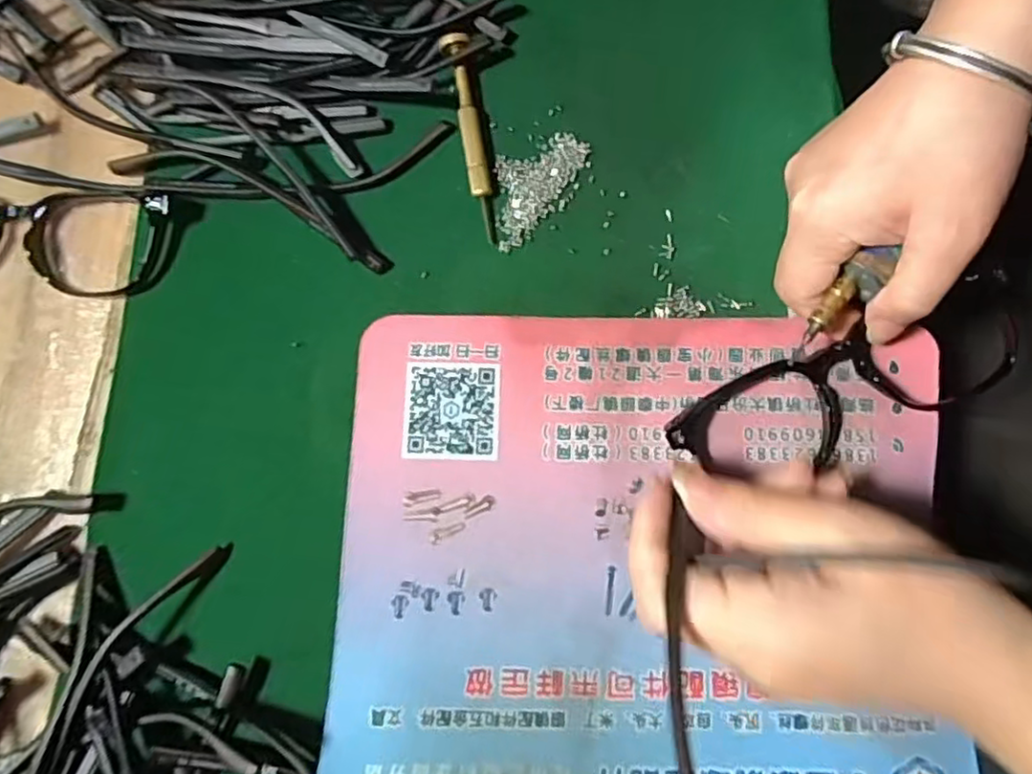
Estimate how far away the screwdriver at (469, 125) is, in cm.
28.8
